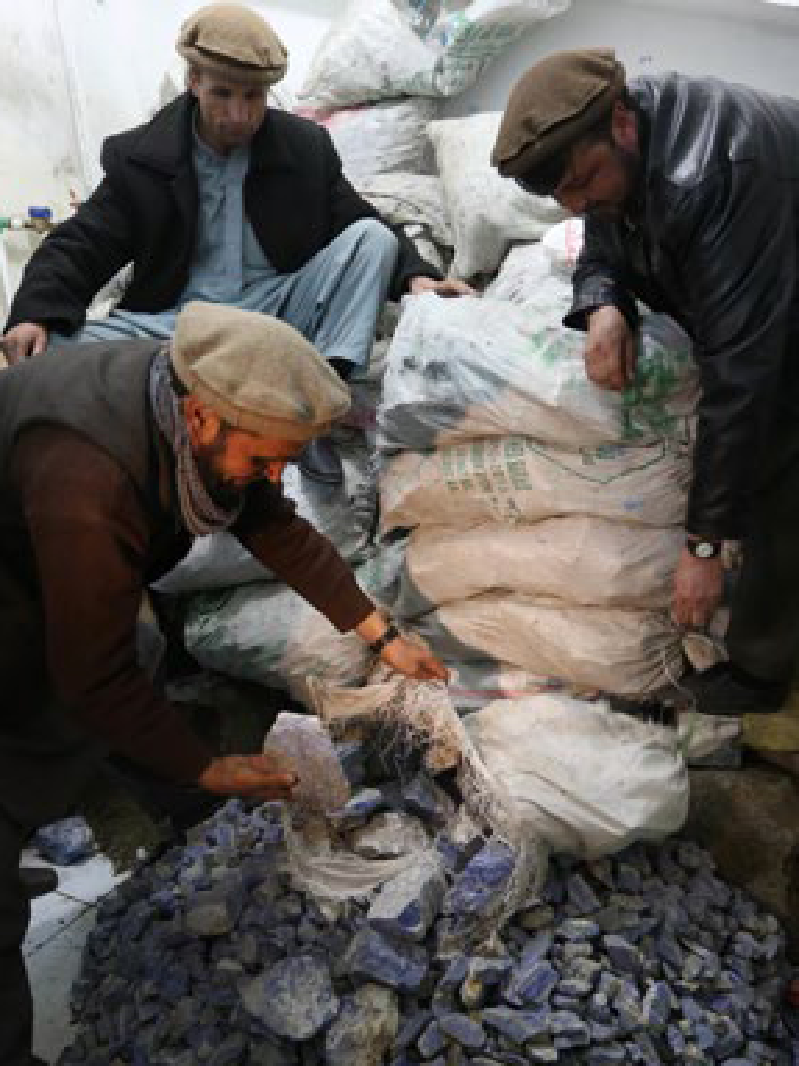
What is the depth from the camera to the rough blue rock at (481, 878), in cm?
179.2
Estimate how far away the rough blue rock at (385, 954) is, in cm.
169.9
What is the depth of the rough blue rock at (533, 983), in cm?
171.2
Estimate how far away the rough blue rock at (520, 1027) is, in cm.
165.6
